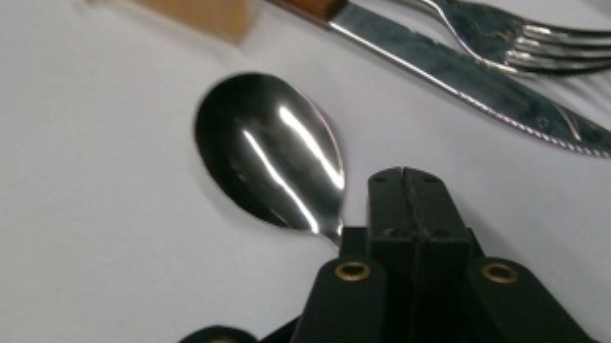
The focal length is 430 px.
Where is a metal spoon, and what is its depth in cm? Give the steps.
Location: (271, 151)
Edges: (205, 95), (341, 210)
Apparent size = sqrt((341 - 205)^2 + (210 - 95)^2) = 178 px
Physical size ≈ 5.0 cm
Depth = focal length * physical size / apparent size = 430 * 5.0 / 178 = 12.1 cm
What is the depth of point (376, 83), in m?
0.140
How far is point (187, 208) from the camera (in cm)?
12.7
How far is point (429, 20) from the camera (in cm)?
15.0
